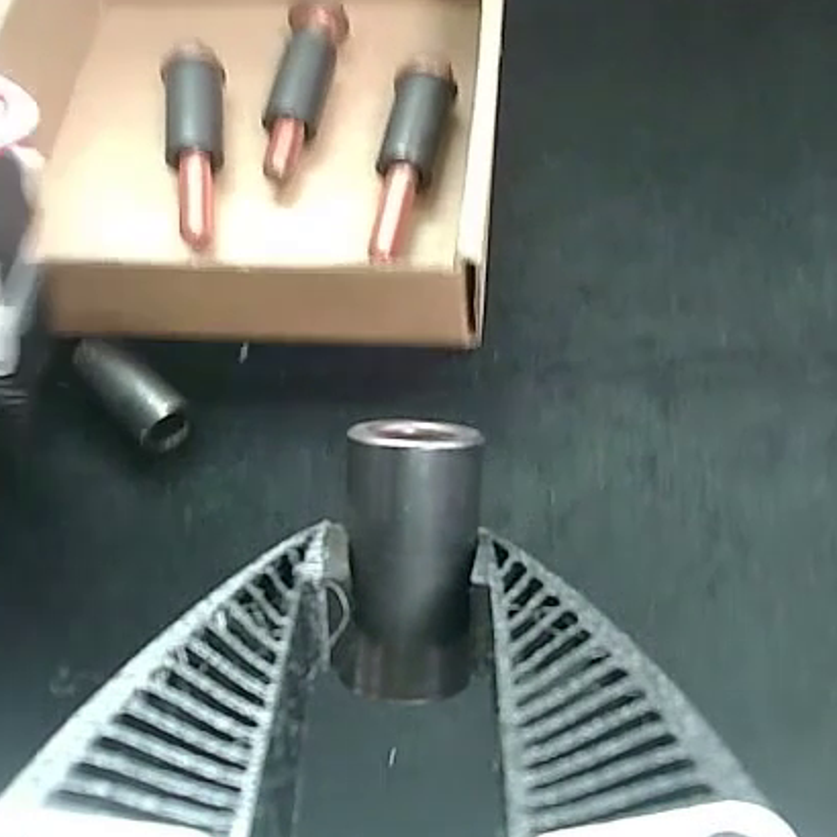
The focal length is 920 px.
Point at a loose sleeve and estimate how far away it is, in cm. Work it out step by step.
Pixel: (145, 405)
Opposite edges: (79, 341), (181, 443)
Apparent size = sqrt((181 - 79)^2 + (443 - 341)^2) = 144 px
Actual size ≈ 4.0 cm
Depth = focal length * actual size / apparent size = 920 * 4.0 / 144 = 25.6 cm
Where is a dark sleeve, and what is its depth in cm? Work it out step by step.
Pixel: (413, 493)
Opposite edges: (350, 556), (472, 563)
Apparent size = sqrt((472 - 350)^2 + (563 - 556)^2) = 122 px
Actual size ≈ 1.7 cm
Depth = focal length * actual size / apparent size = 920 * 1.7 / 122 = 12.8 cm
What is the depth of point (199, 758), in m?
0.09
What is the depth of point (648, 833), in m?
0.08
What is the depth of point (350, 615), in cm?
12.4
